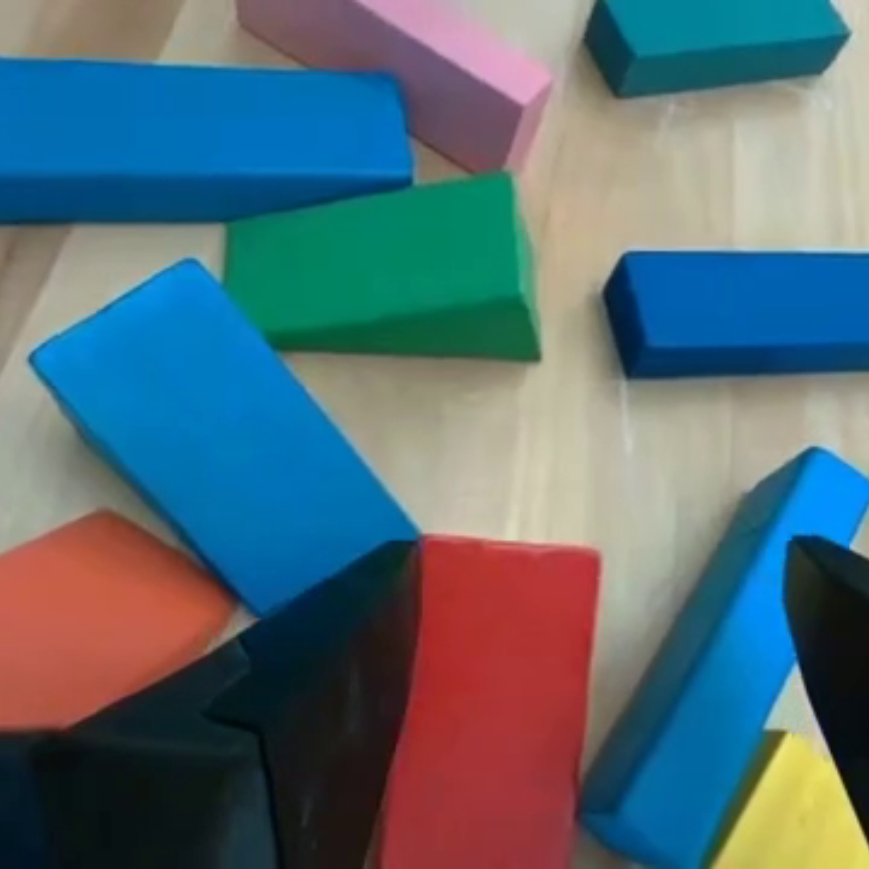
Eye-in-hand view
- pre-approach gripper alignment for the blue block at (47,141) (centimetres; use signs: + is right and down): (-9.9, -5.6)
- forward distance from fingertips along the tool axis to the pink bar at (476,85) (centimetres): 8.1
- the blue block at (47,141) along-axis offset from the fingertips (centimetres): 5.7
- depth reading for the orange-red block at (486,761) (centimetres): 11.6
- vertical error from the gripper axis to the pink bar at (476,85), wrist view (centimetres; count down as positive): -6.7
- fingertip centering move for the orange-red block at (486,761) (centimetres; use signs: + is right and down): (-1.7, +3.0)
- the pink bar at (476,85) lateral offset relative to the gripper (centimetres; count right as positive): -2.1
